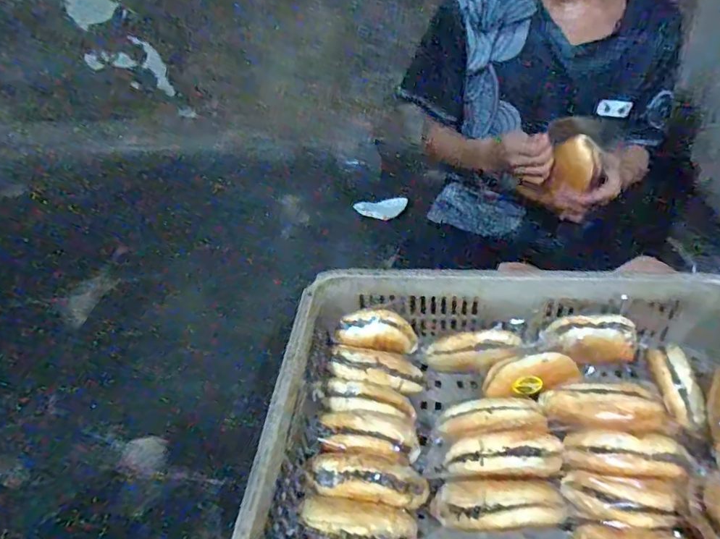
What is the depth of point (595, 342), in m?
0.701
